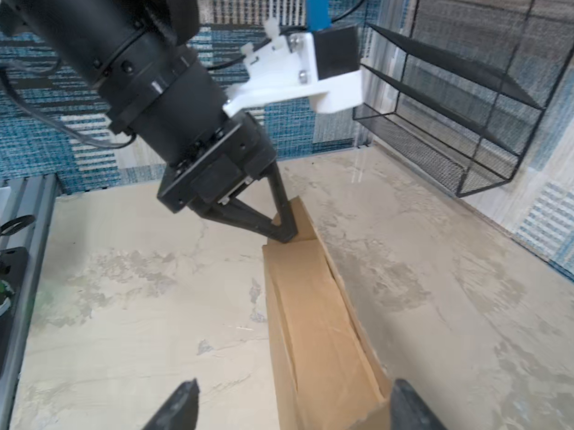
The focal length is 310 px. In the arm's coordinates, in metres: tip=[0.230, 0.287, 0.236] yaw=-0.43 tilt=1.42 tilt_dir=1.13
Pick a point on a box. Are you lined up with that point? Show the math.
Box: pixel (316, 315)
Going straight down, the gripper lands: below the picture
Offset right in the picture ≈ 0.021 m
Offset up in the picture ≈ 0.082 m
Picture right, in the arm's axes = (cos(yaw), sin(yaw)) = (cos(-0.43), sin(-0.43)) = (0.909, -0.417)
Picture up, in the arm's axes = (-sin(yaw), cos(yaw)) = (0.417, 0.909)
Move = offset right * picture right + offset up * picture up = 0.021 * (0.909, -0.417) + 0.082 * (0.417, 0.909) = (0.053, 0.066) m
New position = tip + move = (0.230, 0.287) + (0.053, 0.066) = (0.283, 0.353) m
Length of the move = sqrt(0.053^2 + 0.066^2) = 0.085 m
Lined up (within 0.02 m)? 0.085 >= 0.02, so no
